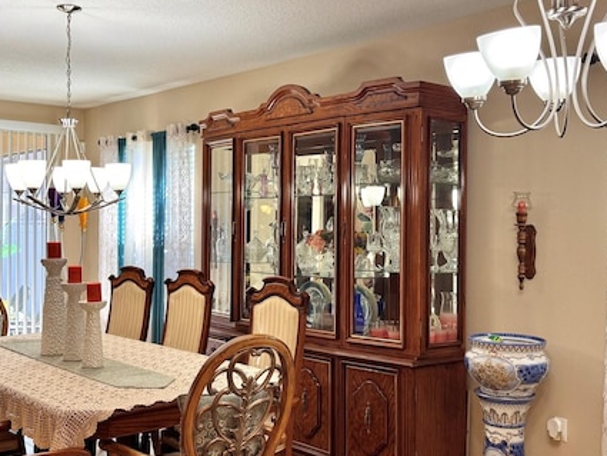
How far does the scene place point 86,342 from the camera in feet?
11.6

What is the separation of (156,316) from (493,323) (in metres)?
3.26

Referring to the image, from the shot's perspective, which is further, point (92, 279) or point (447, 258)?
point (92, 279)

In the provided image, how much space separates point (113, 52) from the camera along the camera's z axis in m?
5.24

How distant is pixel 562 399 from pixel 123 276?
8.84 ft

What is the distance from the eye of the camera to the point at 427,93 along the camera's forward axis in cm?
406

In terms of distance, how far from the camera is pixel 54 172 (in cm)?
430

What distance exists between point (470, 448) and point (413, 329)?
781 millimetres

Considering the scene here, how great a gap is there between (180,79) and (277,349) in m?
4.01

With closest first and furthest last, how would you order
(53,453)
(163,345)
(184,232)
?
(53,453) < (163,345) < (184,232)

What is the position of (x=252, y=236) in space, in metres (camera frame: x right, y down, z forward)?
(-0.33, 0.05, 5.05)

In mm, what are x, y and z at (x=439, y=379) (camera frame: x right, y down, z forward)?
(704, 786, 4138)

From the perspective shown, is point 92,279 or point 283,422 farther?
point 92,279

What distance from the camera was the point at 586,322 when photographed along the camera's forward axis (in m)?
3.78

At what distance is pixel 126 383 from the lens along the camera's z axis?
323 cm

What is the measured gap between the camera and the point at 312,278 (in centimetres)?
466

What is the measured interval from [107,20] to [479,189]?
7.39ft

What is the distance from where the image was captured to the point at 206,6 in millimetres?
4147

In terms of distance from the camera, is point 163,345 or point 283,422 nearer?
point 283,422

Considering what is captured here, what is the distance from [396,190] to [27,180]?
194cm

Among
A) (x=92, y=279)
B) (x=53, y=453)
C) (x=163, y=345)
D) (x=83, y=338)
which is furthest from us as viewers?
(x=92, y=279)

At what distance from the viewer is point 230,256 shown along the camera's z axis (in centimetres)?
523

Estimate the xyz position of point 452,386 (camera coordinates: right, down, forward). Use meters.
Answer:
(0.78, 0.83, 4.20)
